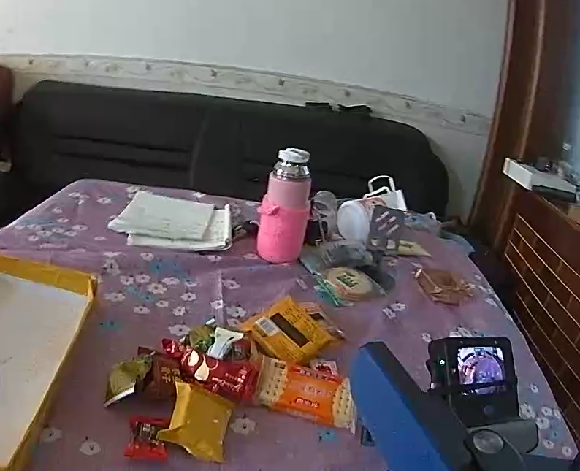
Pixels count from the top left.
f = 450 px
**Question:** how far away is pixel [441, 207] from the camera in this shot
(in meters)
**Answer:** 1.910 meters

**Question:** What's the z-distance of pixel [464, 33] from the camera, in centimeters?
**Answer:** 190.0 centimeters

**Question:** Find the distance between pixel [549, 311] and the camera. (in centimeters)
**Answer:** 121.5 centimeters

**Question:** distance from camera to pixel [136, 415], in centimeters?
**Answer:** 40.7 centimeters

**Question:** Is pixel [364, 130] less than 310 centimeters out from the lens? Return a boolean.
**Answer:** true

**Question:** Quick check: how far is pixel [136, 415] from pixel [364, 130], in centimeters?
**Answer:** 163.0 centimeters

